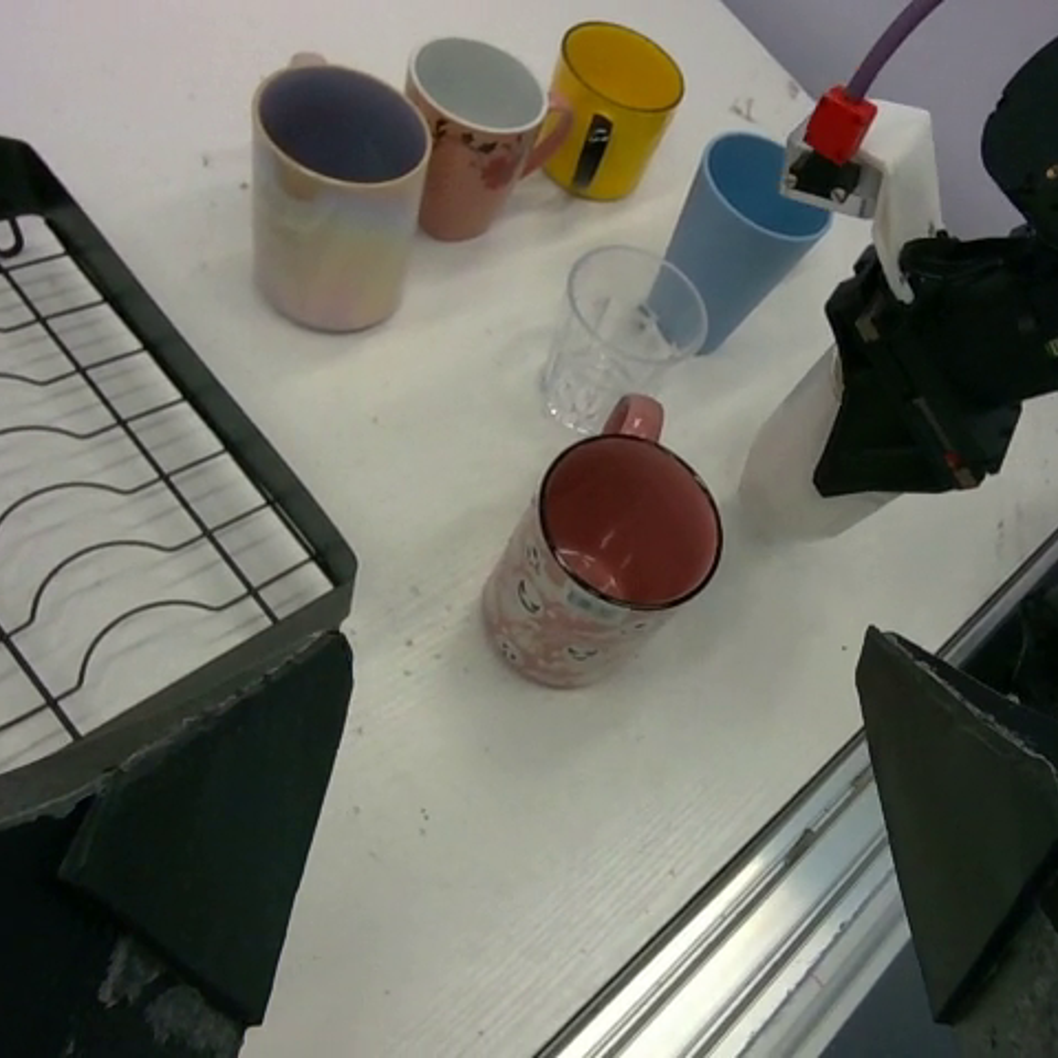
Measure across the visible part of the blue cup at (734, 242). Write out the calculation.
Physical size ≈ 7.4 cm
Endpoints: (687, 198), (777, 282)
Apparent size = √((777 - 687)² + (282 - 198)²) = 123 px
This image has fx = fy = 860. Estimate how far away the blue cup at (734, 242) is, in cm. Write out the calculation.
Depth = focal length × physical size / apparent size = 860 × 7.4 / 123 = 51.7 cm
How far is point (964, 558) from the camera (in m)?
0.604
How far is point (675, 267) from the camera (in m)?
0.545
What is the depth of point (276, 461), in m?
0.391
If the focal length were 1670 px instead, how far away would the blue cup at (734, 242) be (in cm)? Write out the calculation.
Depth = focal length × physical size / apparent size = 1670 × 7.4 / 123 = 100.5 cm
